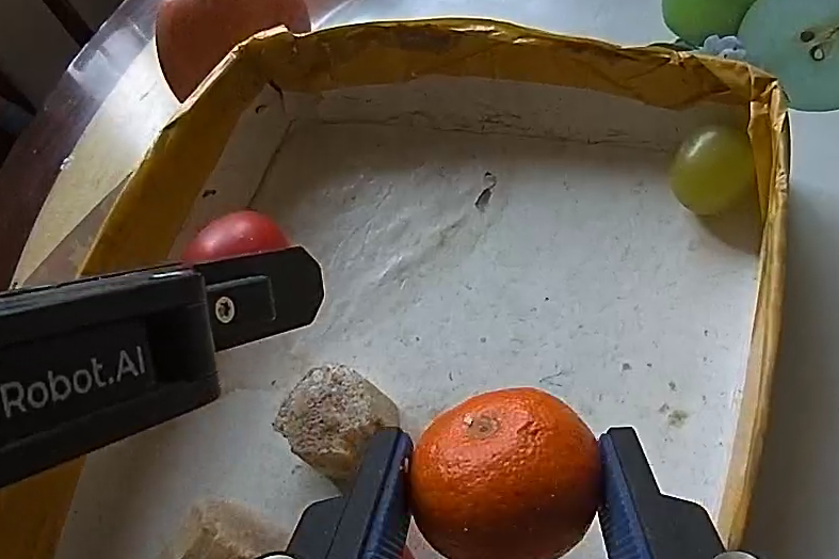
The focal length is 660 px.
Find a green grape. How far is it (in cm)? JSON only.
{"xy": [710, 175], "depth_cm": 17.1}
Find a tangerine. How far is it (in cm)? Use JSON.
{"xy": [503, 478], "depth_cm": 9.9}
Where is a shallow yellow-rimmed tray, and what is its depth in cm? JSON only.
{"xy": [473, 180], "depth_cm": 21.1}
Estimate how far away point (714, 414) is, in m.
0.157
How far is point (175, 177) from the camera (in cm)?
19.9
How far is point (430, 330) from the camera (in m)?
0.191
